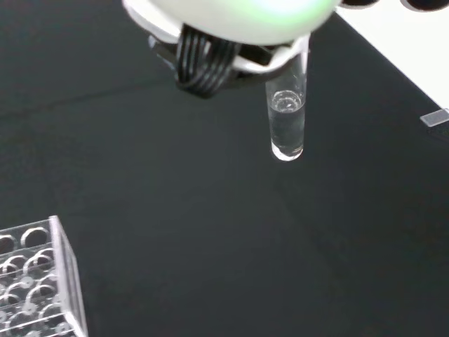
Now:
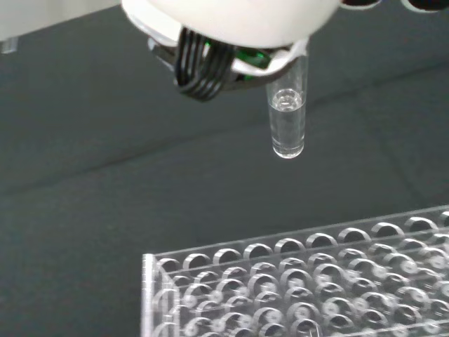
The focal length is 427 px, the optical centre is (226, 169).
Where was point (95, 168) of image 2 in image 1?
out of view
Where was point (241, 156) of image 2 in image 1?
out of view
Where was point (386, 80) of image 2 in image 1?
[61, 98]
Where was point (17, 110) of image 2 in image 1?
out of view
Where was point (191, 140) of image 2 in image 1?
out of view
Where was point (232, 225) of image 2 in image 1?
out of view
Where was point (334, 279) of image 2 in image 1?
out of view
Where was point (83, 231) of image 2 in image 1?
out of view
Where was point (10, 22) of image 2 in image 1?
out of view
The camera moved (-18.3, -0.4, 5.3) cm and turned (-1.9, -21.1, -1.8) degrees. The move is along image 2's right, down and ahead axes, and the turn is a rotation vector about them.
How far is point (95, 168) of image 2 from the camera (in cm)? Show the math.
Same point in image 1: out of view, so can't triangulate
Depth ~ 50.1 cm
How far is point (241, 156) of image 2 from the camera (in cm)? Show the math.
Same point in image 1: out of view, so can't triangulate
Depth ~ 47.6 cm
